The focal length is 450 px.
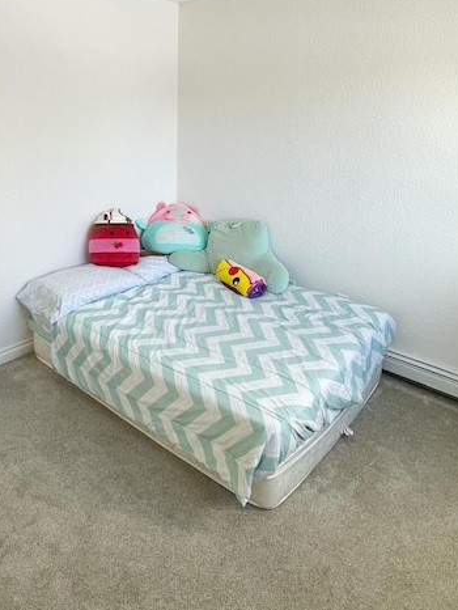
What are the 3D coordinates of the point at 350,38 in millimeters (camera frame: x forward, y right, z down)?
(2568, 740, -1635)

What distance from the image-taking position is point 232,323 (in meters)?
2.62

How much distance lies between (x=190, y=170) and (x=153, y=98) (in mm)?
663

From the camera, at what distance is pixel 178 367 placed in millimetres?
2192

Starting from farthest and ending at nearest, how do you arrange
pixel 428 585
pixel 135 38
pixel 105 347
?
pixel 135 38 → pixel 105 347 → pixel 428 585

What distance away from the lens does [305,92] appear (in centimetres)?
284

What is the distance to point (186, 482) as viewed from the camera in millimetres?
2207

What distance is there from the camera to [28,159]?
2.63 m

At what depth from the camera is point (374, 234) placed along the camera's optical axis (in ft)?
9.48

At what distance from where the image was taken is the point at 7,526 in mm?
1925

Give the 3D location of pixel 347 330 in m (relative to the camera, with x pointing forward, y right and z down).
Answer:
(2.61, 0.63, 0.10)

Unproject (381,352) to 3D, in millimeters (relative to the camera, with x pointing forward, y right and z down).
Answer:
(2722, 829, 219)

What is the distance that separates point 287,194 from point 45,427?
82.5 inches

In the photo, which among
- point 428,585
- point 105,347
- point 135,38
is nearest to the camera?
point 428,585

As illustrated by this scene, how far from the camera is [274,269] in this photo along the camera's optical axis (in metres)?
3.11

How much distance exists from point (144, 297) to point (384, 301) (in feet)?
4.94

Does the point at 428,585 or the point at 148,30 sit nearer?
the point at 428,585

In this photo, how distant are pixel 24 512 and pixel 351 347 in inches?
65.5

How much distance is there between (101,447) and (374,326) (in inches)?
62.8

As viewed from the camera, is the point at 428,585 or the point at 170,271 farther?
the point at 170,271

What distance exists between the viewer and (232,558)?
1.91 meters

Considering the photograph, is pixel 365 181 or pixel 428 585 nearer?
pixel 428 585

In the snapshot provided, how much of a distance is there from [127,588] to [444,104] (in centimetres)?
264
